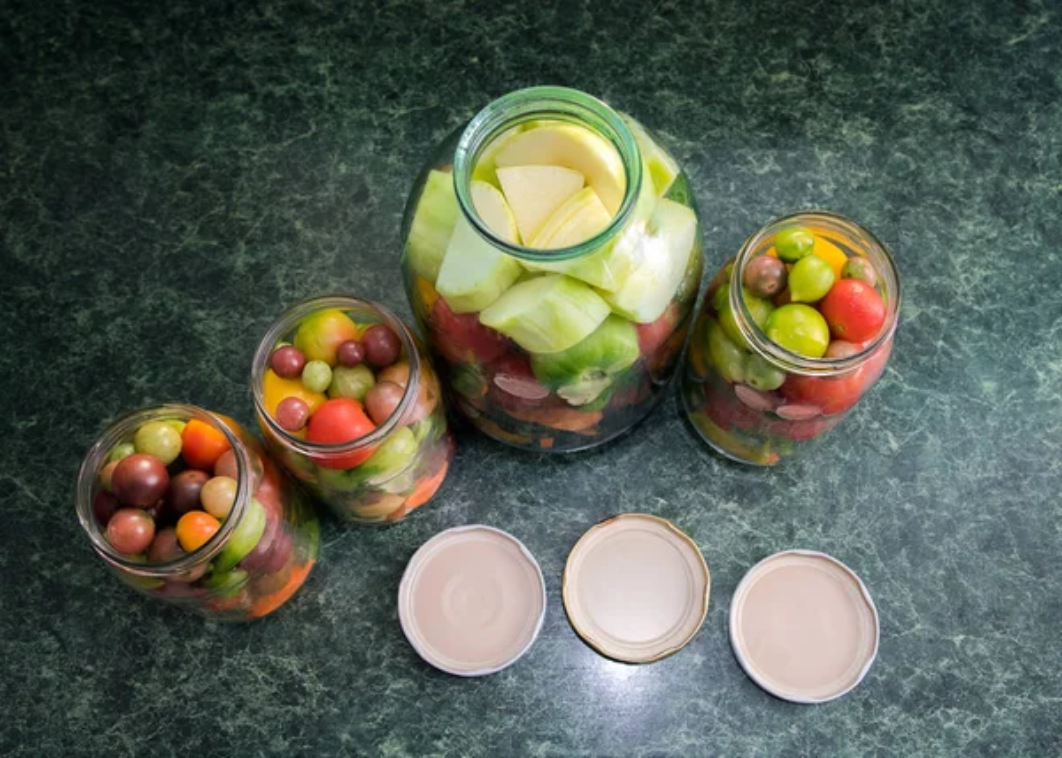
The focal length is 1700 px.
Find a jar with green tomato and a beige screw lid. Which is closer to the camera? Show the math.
Jar with green tomato: at (790, 337), depth ≈ 87.4 cm
Beige screw lid: at (804, 626), depth ≈ 97.4 cm
Compare the depths: 87.4 < 97.4
Answer: jar with green tomato
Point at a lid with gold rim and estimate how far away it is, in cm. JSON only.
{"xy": [636, 588], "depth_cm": 98.3}
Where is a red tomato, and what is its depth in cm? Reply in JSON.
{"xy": [825, 392], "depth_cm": 90.6}
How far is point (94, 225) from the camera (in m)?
1.075
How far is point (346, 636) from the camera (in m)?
0.989
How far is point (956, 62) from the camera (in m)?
1.100
